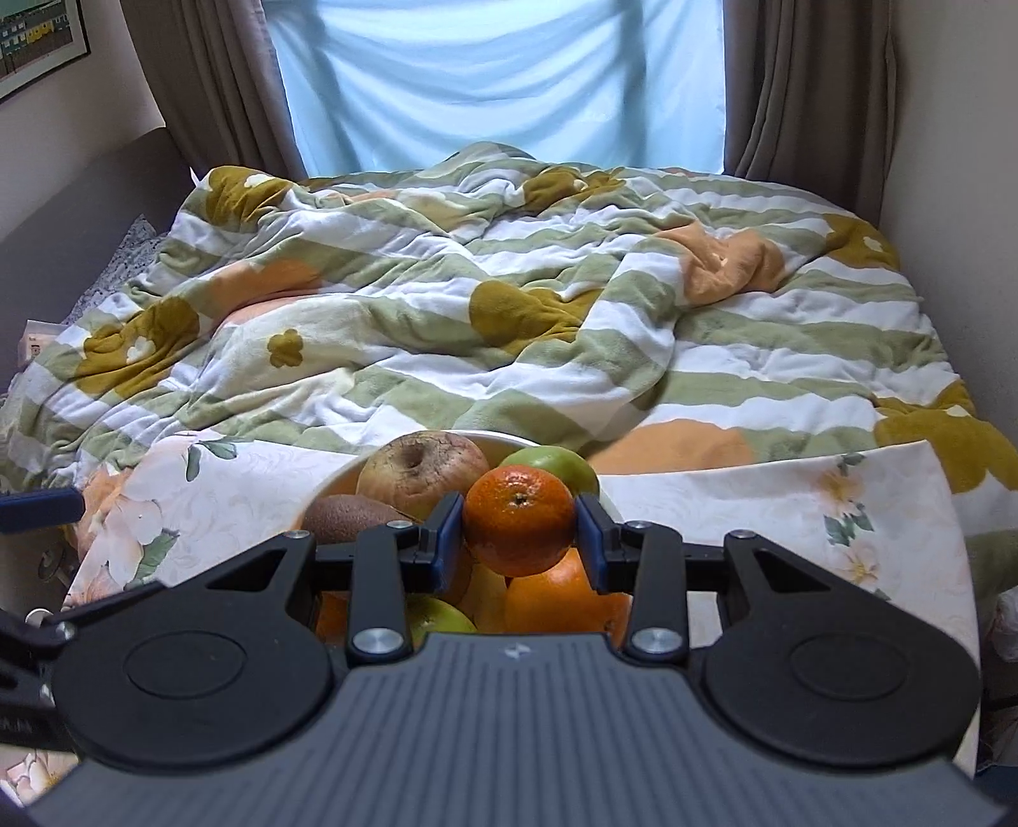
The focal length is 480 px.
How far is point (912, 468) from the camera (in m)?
0.230
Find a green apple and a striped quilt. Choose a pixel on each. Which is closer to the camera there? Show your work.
Green apple: at (546, 455), depth ~ 21.8 cm
Striped quilt: at (641, 320), depth ~ 58.6 cm
Depths: 21.8 < 58.6
Closer: green apple
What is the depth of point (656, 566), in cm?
8.0
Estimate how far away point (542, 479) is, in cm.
12.8
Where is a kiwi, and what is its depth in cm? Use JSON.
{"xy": [337, 518], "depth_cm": 17.2}
